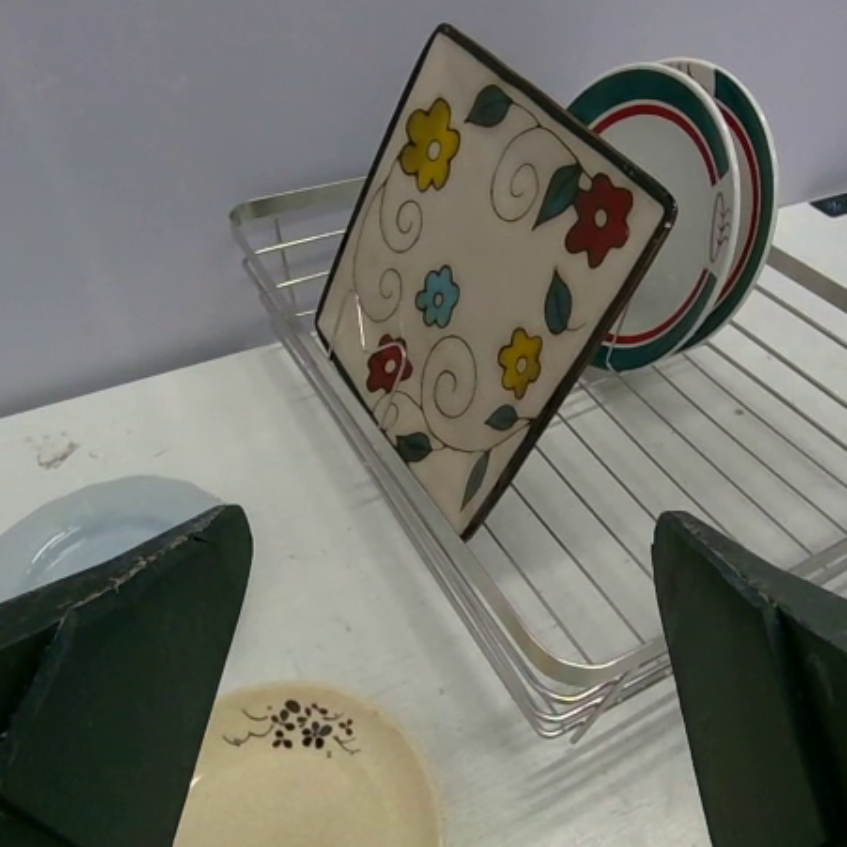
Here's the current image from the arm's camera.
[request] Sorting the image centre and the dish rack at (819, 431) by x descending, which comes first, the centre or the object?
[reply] the object
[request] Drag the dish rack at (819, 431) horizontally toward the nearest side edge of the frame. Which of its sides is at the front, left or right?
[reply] right
